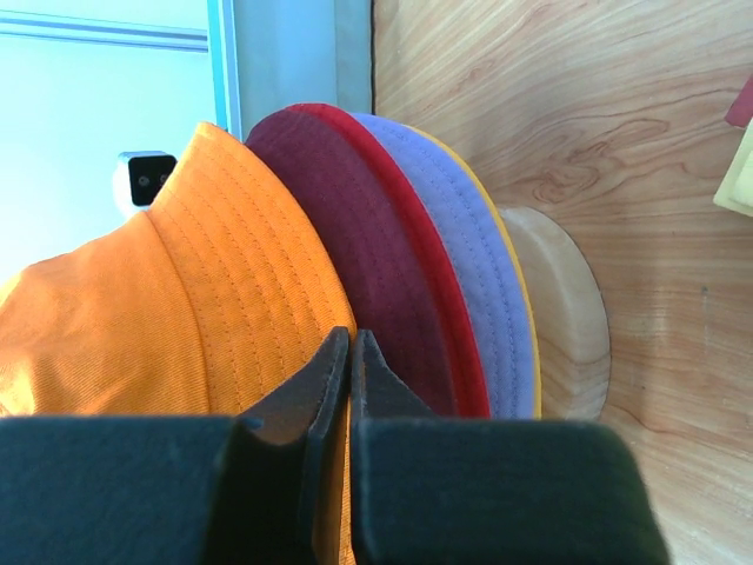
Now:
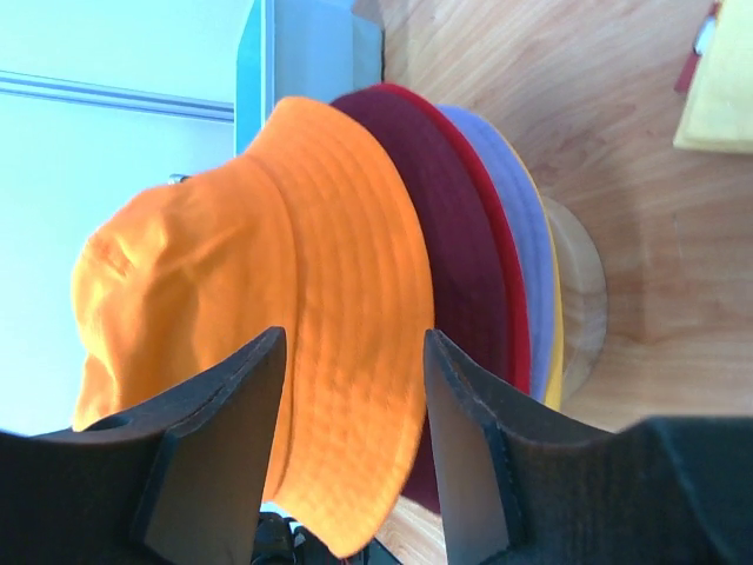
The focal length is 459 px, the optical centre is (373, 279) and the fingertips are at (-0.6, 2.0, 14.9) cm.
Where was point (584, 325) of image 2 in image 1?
[577, 396]
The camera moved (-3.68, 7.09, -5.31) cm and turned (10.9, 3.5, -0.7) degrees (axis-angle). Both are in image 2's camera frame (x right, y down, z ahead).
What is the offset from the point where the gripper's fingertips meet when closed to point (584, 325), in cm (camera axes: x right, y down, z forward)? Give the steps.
In image 1: (577, 396)
Lens distortion: small
Without the rotation = (577, 396) rotated by (-10.9, -3.5, 0.7) degrees = (555, 493)
Disparity in y = 493 − 325 = 168 px
Pixels from centre = 493 − 279 = 214 px
Depth = (focal length × move down − pixels from centre × move ahead) ÷ disparity = (459 × 7.09 − 214 × (-5.31)) ÷ 168 = (3254.31 − (-1136.34)) ÷ 168 = 4390.65 ÷ 168 = 26.1 cm
Right of the camera = (x − centre x) × depth ÷ focal length = (584 − 373) × 26.1 ÷ 459 = 12.0 cm
Down from the camera = (y − centre y) × depth ÷ focal length = (325 − 279) × 26.1 ÷ 459 = 2.6 cm
From the fingertips = (right, down, depth) − fingertips = (12.0, 2.6, 26.1) − (-0.6, 2.0, 14.9) = (12.6, 0.6, 11.2) cm
Between the fingers? no
